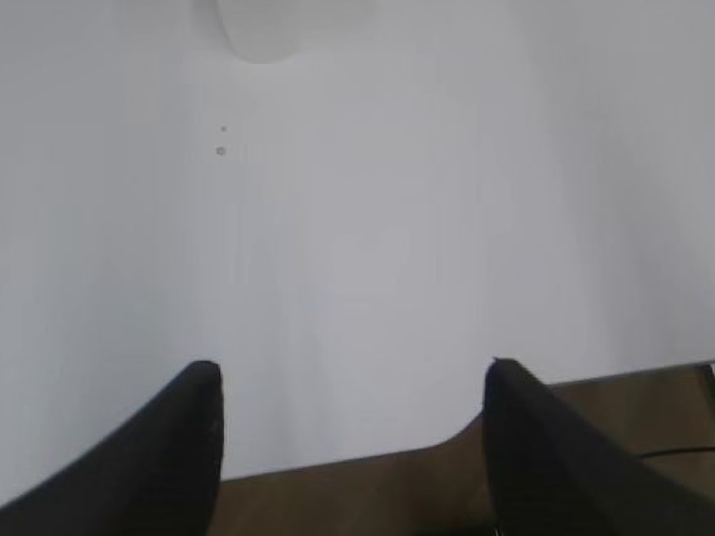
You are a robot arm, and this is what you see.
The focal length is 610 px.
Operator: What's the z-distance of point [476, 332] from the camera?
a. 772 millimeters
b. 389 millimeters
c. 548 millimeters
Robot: b
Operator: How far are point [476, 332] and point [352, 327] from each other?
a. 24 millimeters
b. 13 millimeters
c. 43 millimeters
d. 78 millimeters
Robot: d
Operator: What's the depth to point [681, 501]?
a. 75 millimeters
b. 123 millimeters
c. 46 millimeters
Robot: a
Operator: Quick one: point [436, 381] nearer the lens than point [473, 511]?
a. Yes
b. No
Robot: a
